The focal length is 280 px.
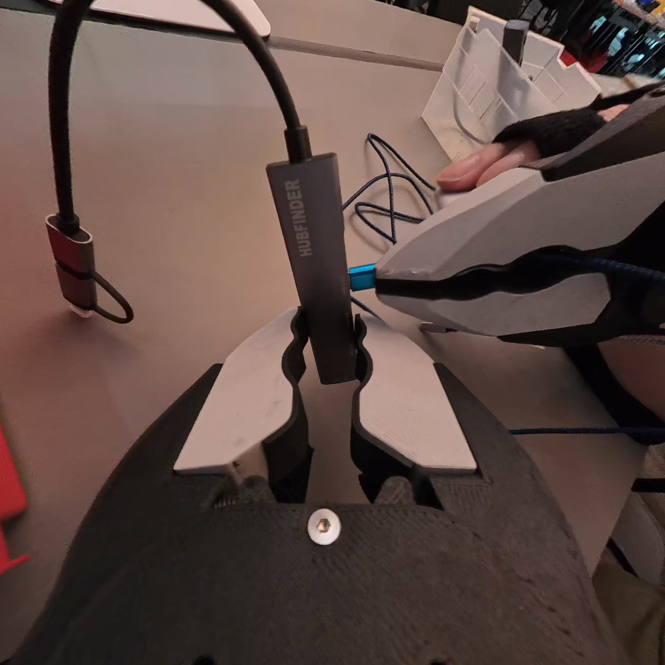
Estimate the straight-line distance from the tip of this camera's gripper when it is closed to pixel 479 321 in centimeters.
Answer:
6.8

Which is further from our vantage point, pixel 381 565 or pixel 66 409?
pixel 66 409

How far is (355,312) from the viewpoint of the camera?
0.221 meters

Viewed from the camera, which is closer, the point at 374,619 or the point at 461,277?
the point at 374,619

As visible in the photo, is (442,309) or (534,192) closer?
(534,192)

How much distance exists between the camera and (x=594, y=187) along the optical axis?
8.2 centimetres

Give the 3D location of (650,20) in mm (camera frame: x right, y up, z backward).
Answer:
(3285, 3217, -2881)

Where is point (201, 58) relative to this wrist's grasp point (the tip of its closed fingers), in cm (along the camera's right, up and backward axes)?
(-12.6, 25.5, -12.5)

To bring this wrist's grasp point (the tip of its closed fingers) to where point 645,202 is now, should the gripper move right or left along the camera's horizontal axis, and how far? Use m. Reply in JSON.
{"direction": "right", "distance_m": 0.097}

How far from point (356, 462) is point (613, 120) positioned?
0.122 metres

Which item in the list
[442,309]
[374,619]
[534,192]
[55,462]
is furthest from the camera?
[55,462]

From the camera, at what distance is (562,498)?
0.223 m

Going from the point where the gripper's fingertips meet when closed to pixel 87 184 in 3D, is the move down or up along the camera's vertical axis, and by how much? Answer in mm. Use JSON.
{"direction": "up", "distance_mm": 88}

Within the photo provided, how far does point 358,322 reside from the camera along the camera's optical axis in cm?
12.0

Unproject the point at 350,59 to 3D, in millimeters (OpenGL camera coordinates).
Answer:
(25, 377, -385)

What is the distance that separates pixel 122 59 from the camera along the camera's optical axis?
0.765ft

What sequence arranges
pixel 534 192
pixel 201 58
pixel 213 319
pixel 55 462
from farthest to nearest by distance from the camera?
pixel 201 58
pixel 213 319
pixel 55 462
pixel 534 192

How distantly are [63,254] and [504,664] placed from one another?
0.176 metres

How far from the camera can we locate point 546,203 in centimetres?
8.4

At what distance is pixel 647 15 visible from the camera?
2812 mm

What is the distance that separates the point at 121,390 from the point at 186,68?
294mm

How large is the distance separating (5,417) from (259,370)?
0.133m

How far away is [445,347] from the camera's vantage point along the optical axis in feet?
0.789

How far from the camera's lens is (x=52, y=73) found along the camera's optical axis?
3.11 inches

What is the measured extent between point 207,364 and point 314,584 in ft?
0.473

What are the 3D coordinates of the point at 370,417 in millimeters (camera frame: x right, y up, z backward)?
(10, -23, -75)

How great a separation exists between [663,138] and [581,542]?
0.273 m
